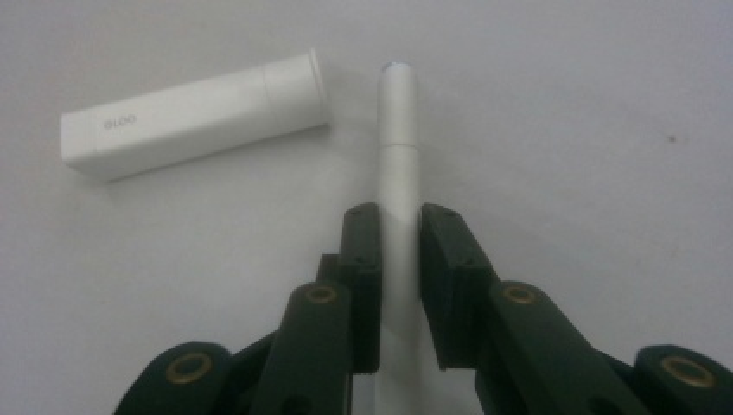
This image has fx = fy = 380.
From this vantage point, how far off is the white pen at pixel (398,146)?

9.0 cm

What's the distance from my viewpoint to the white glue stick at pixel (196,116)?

12.1 cm

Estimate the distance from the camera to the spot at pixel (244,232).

13.3 cm

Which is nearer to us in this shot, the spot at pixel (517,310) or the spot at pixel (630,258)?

the spot at pixel (517,310)

